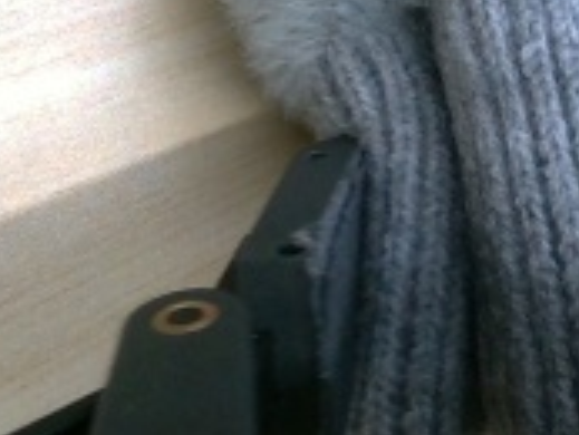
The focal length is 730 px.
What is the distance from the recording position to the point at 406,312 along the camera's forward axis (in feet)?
0.283

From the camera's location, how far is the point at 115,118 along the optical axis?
0.121 metres

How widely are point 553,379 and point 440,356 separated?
1.3 cm

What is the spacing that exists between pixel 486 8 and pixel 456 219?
2.7 cm

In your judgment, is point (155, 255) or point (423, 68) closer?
point (423, 68)

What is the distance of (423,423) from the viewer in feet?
0.276

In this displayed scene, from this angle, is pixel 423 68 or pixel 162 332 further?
pixel 423 68

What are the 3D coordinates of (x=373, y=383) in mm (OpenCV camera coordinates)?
(10, 19, 85)

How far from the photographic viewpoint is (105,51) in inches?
4.81

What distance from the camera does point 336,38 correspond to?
10.0cm

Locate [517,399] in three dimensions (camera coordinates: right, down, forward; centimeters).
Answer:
(2.6, 2.1, 8.1)

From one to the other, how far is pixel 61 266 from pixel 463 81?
63 mm

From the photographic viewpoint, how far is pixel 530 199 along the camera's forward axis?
0.082 m

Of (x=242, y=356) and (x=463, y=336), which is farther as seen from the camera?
(x=463, y=336)

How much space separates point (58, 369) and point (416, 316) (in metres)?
0.052

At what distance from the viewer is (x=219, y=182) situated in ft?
0.409

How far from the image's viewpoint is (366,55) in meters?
0.098
